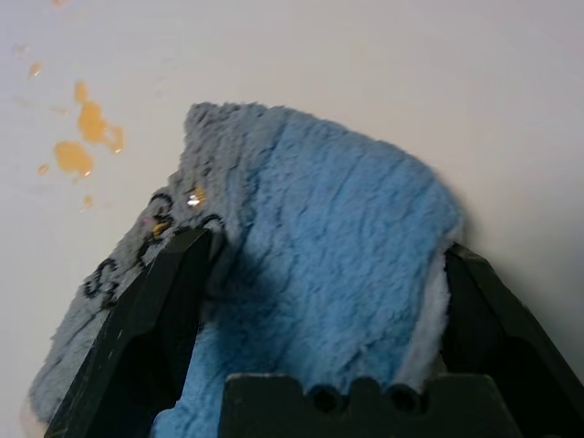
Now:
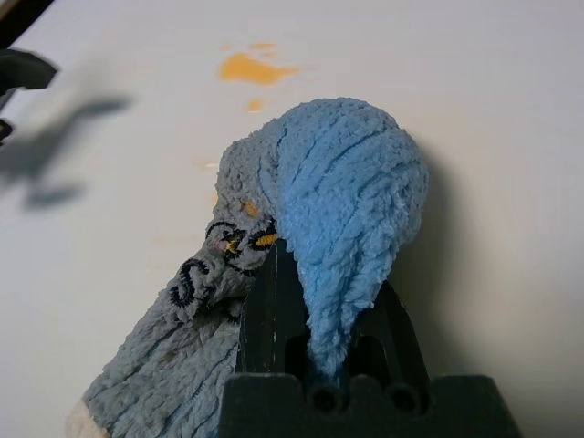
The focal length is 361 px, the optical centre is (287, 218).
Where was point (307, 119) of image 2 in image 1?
moved
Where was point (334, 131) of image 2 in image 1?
moved
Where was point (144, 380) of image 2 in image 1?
moved
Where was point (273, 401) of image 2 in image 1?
on the gripper
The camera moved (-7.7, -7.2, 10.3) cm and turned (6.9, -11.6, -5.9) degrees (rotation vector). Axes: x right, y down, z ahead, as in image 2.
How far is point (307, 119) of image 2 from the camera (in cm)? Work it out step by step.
Same point in image 1: it moved, so can't triangulate
Depth ≈ 10.9 cm
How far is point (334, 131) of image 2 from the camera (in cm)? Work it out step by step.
Same point in image 1: it moved, so can't triangulate
Depth ≈ 10.0 cm
